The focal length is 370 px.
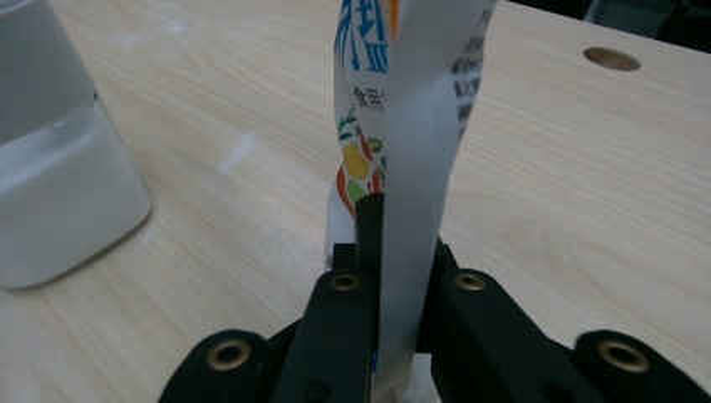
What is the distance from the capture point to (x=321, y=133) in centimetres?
23.9

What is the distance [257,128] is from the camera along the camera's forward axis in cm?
23.9

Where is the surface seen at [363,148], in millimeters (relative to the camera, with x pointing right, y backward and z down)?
(3, -104, -15)

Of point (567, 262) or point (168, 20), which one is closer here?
point (567, 262)

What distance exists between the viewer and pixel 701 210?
8.05 inches

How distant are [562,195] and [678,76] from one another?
0.754 ft

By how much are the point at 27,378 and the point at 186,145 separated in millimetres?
137

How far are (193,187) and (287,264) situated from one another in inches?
2.95

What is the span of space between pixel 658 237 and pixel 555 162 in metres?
0.067

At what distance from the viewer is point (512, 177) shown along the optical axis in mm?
217

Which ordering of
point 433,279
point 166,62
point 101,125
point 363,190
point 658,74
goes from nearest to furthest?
point 433,279
point 363,190
point 101,125
point 166,62
point 658,74

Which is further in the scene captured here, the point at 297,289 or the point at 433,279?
the point at 297,289

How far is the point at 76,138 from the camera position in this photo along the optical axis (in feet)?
0.446

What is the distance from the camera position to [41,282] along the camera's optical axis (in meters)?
0.157

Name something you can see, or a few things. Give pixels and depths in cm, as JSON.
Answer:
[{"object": "jar", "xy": [59, 168], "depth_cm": 13.5}, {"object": "packet", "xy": [411, 126], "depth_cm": 5.6}]

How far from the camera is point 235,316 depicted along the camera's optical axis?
15.2cm

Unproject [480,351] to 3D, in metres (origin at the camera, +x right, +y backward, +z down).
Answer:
(0.020, -0.056, 0.023)

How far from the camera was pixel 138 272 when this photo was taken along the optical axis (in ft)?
0.535
